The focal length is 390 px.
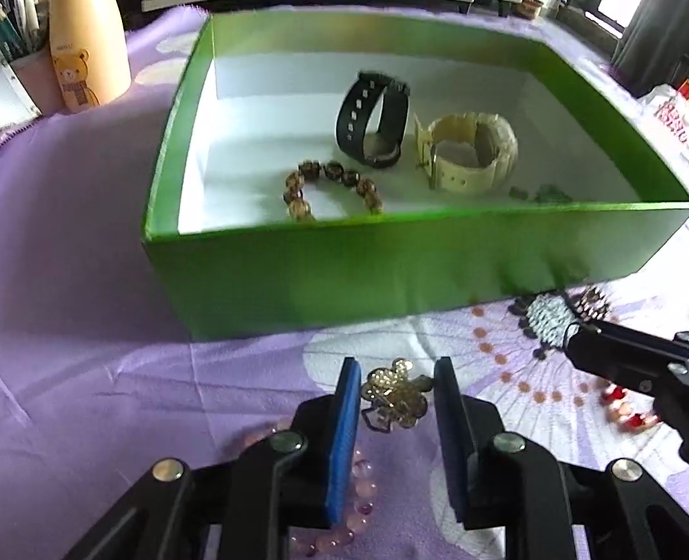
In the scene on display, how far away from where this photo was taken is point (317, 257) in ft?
0.432

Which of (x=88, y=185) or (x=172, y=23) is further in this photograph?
(x=172, y=23)

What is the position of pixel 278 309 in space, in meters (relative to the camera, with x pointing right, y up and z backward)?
(-0.027, -0.012, -0.156)

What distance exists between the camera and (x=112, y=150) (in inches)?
9.32

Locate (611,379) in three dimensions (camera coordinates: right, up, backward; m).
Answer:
(0.105, -0.041, -0.126)

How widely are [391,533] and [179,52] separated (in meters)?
0.428

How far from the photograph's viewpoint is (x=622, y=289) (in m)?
0.210

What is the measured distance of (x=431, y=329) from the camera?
0.603 feet

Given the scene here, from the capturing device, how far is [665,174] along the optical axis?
0.177 meters

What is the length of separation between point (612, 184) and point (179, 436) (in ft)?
0.989

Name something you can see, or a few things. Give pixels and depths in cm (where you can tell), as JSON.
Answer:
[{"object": "bear bottle", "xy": [86, 49]}, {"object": "gold flower-shaped ornament", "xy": [396, 398], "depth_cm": 12.0}, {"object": "green box", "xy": [396, 272], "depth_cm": 14.9}, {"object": "pink bead bracelet", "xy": [361, 493]}, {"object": "black watch", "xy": [373, 126]}, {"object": "cream watch", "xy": [472, 154], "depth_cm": 26.1}]

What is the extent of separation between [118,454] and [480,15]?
2453 mm

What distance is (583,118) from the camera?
0.241m

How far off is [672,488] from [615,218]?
15.6cm

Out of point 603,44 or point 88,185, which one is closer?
point 88,185

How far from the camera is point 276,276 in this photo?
13.7 centimetres

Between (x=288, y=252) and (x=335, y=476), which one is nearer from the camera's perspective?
(x=335, y=476)

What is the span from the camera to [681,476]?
0.139 m
